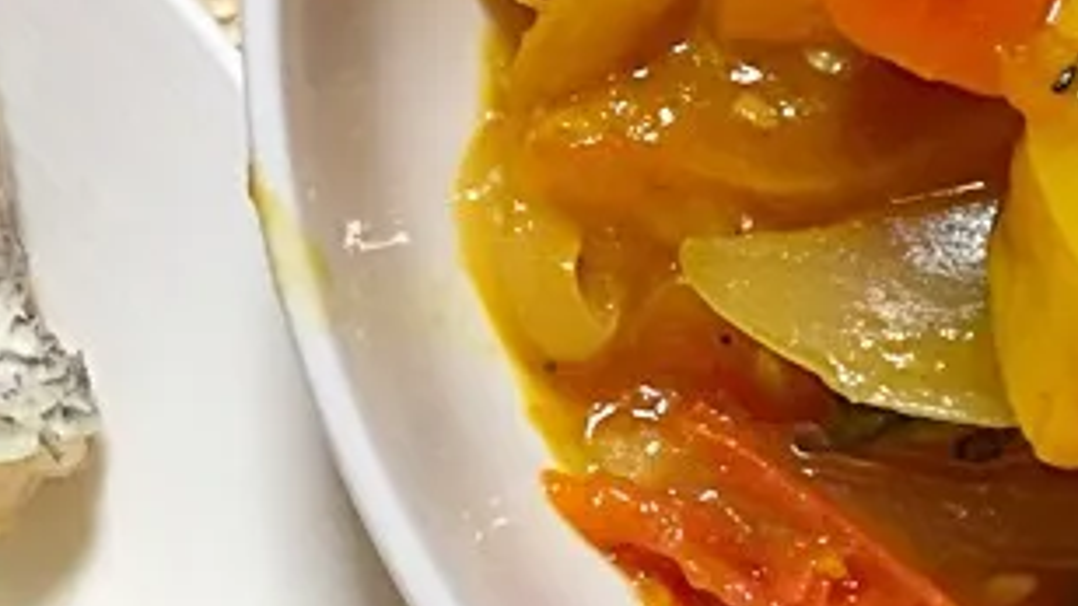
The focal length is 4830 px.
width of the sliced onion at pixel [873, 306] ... 1.5 cm
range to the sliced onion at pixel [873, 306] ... 35.4 cm
